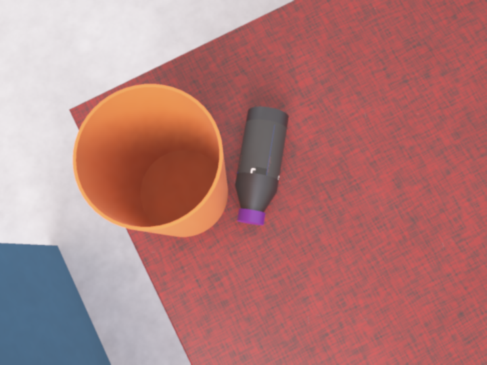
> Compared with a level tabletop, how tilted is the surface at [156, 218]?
approximately 0°
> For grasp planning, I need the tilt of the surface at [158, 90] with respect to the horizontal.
approximately 88°
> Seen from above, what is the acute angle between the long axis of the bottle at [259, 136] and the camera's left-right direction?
approximately 80°
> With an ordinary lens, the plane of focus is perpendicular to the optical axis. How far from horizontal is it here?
approximately 9°
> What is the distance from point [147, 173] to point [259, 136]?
approximately 14cm
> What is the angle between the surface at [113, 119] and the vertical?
approximately 1°
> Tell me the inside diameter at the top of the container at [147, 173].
approximately 11cm
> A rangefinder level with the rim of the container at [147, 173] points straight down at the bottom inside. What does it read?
approximately 19cm
